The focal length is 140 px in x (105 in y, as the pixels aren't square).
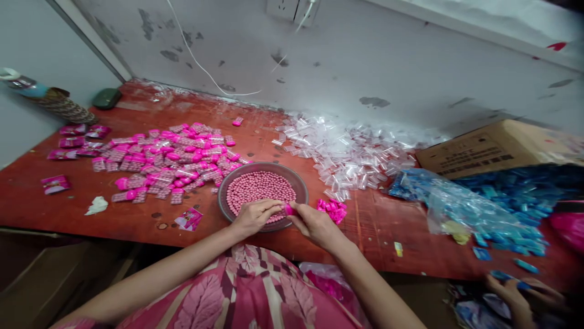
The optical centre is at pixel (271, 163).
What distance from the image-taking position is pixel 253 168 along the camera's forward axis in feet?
1.825

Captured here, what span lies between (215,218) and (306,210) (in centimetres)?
39.5

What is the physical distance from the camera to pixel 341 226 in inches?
22.30

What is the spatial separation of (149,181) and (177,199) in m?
0.125

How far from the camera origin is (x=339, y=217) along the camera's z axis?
561mm

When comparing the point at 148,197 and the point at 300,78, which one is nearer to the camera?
the point at 148,197

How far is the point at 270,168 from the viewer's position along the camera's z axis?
56.0cm

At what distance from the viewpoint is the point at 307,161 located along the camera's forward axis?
0.690m

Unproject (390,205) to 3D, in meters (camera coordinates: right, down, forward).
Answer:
(0.565, 0.265, 0.672)

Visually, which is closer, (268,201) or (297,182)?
(268,201)

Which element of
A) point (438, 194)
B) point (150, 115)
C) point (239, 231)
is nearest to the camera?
point (239, 231)

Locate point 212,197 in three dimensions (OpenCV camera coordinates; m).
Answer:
(-0.221, 0.171, 0.534)

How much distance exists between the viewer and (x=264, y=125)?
757mm

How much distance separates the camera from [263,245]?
0.502 meters

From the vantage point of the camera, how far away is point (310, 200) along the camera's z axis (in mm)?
598

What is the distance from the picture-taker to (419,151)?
33.78 inches

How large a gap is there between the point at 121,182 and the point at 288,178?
583 mm

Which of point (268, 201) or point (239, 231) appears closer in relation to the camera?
point (239, 231)

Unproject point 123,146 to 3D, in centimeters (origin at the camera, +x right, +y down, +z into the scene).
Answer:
(-57.1, -8.6, 54.6)

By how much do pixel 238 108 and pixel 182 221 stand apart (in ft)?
2.440

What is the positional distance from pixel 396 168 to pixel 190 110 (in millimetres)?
1159

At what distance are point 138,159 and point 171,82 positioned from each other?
0.615 m

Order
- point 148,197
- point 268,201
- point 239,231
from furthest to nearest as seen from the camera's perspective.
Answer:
point 148,197 > point 268,201 > point 239,231
